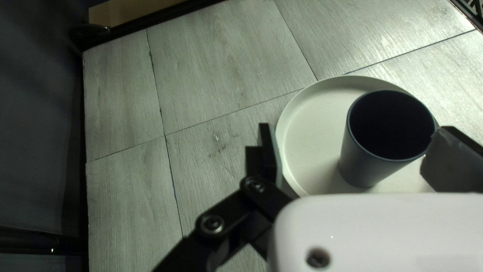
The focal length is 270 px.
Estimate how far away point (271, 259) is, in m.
0.072
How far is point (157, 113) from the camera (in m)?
0.545
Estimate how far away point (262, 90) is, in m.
0.528
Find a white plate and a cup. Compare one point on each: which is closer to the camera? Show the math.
White plate: at (309, 131), depth: about 47.0 cm
Cup: at (391, 125), depth: about 34.7 cm
Compare the depths: 34.7 < 47.0
Closer: cup
